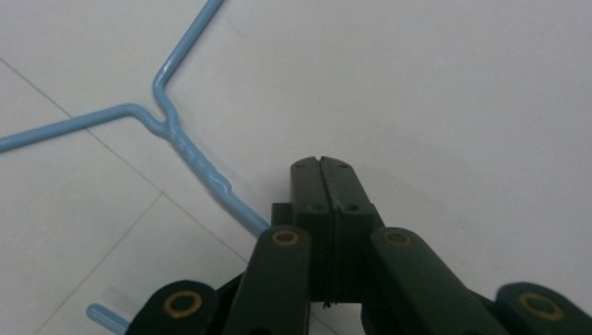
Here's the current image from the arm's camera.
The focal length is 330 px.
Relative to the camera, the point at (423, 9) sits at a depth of 5.6 inches.
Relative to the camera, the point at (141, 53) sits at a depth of 5.3 inches.
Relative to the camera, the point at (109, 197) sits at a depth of 4.6 inches.
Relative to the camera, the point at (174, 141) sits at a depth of 4.8 inches.
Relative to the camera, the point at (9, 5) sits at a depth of 5.6 inches.
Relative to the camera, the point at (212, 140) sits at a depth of 4.9 inches.
